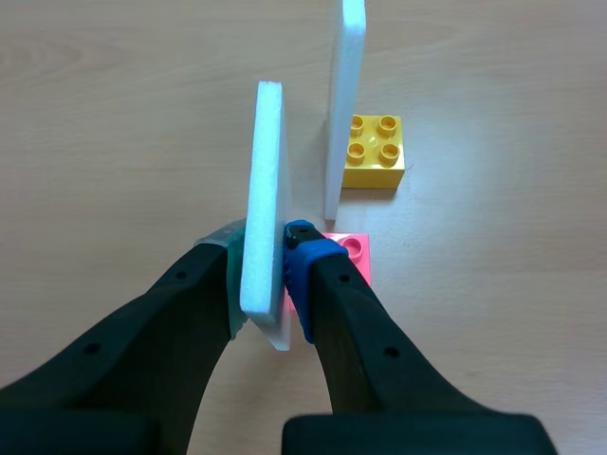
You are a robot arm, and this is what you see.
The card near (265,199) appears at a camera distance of 95 mm.
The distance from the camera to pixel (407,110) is 223 mm.
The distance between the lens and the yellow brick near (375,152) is 180 mm.
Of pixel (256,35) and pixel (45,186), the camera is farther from pixel (256,35).
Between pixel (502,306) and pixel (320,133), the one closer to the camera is pixel (502,306).
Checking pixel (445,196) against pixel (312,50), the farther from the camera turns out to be pixel (312,50).
